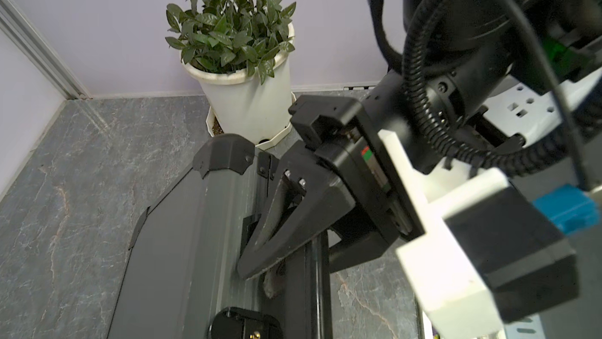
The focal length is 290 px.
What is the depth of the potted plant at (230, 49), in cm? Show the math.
Actual size ≈ 14.7 cm
Opposite edges: (173, 47), (290, 52)
Apparent size = √((290 - 173)² + (52 - 47)²) = 117 px
Depth = focal length · actual size / apparent size = 290 · 14.7 / 117 = 36.4 cm
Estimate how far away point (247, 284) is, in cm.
17.2
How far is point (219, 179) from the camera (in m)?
0.199
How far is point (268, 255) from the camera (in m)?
0.157
